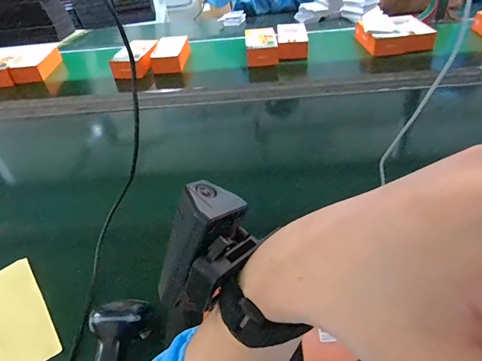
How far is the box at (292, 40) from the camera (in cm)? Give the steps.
Opposite edges: (292, 23), (292, 60)
Real span ≈ 12.4 cm
Apparent span = 60 - 23 = 37 px
Focal length ≈ 340 px
Depth = focal length × real span / apparent span = 340 × 12.4 / 37 = 113.9 cm
